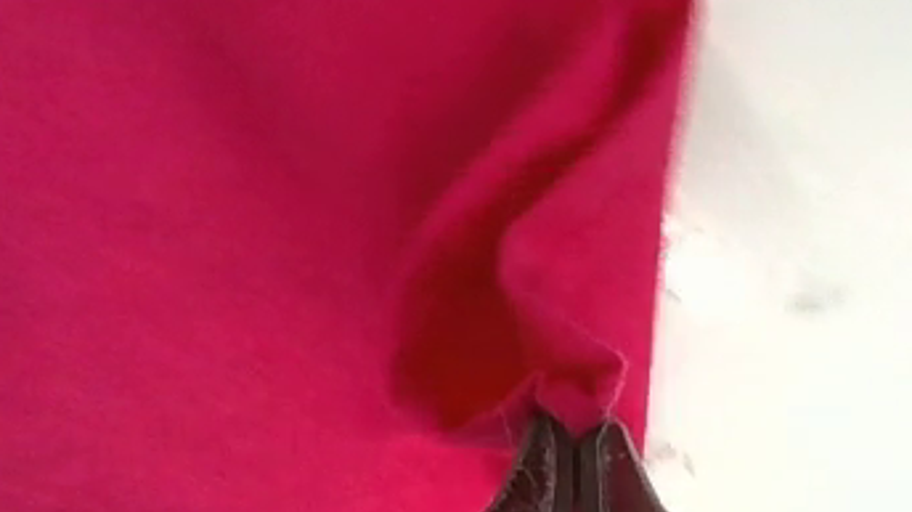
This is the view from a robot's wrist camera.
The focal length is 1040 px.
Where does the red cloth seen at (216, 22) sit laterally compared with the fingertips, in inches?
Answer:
The side offset from the fingertips to the red cloth seen at (216, 22) works out to 2 inches to the left.
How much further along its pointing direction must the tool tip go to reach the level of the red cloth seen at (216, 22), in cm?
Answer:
Along where the gripper points, the separation between its tips and the red cloth seen at (216, 22) is 4 centimetres.
